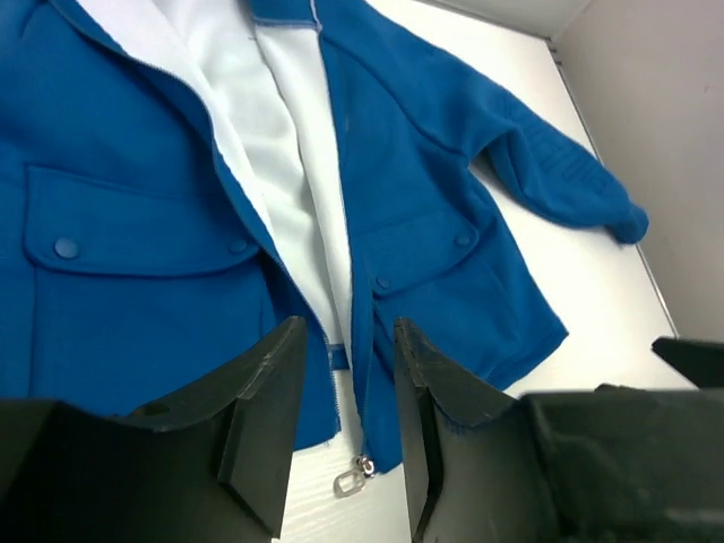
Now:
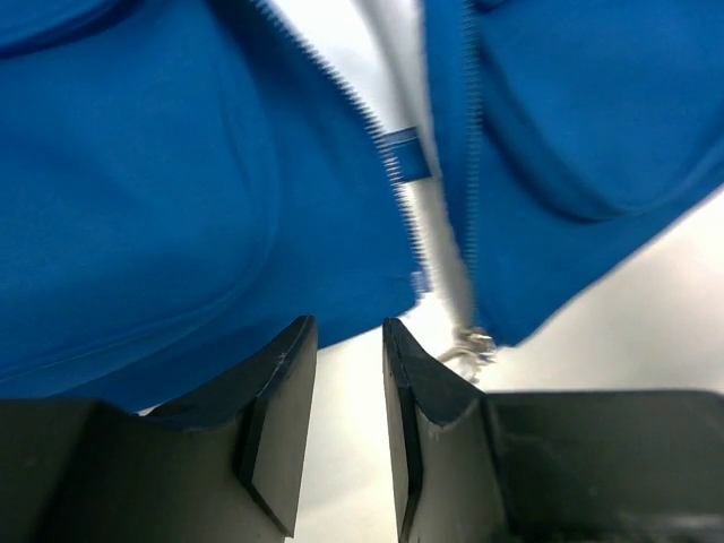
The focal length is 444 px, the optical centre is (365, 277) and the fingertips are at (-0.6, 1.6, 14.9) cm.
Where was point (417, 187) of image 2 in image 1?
[340, 373]
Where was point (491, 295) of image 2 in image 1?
[372, 438]
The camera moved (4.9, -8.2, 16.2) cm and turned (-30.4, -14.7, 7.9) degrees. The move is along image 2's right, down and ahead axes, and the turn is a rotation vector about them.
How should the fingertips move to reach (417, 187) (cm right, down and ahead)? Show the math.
In image 1: (340, 373)
Lens distortion: small
Without the rotation = (340, 373) rotated by (30.4, 14.7, -7.9) degrees = (456, 124)
Shift in y = 124 − 187 = -63 px
Pixels from centre = 124 − 277 = -153 px
Depth = (focal length × move down − pixels from centre × move ahead) ÷ shift = (444 × (-8.2) − (-153) × 16.2) ÷ (-63) = (-3640.8 − (-2478.6)) ÷ (-63) = -1162.2 ÷ (-63) = 18.4 cm
Right of the camera = (x − centre x) × depth ÷ focal length = (417 − 365) × 18.4 ÷ 444 = 2.2 cm
Down from the camera = (y − centre y) × depth ÷ focal length = (187 − 277) × 18.4 ÷ 444 = -3.7 cm
From the fingertips = (right, down, depth) − fingertips = (2.2, -3.7, 18.4) − (-0.6, 1.6, 14.9) = (2.8, -5.3, 3.5) cm
Between the fingers? no
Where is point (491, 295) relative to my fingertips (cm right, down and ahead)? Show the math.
In image 1: (372, 438)
Lens distortion: small
Without the rotation = (372, 438) rotated by (30.4, 14.7, -7.9) degrees = (494, 185)
Shift in y = 185 − 295 = -110 px
Pixels from centre = 185 − 277 = -92 px
Depth = (focal length × move down − pixels from centre × move ahead) ÷ shift = (444 × (-8.2) − (-92) × 16.2) ÷ (-110) = (-3640.8 − (-1490.4)) ÷ (-110) = -2150.4 ÷ (-110) = 19.5 cm
Right of the camera = (x − centre x) × depth ÷ focal length = (491 − 365) × 19.5 ÷ 444 = 5.5 cm
Down from the camera = (y − centre y) × depth ÷ focal length = (295 − 277) × 19.5 ÷ 444 = 0.8 cm
From the fingertips = (right, down, depth) − fingertips = (5.5, 0.8, 19.5) − (-0.6, 1.6, 14.9) = (6.1, -0.8, 4.6) cm
Between the fingers? no
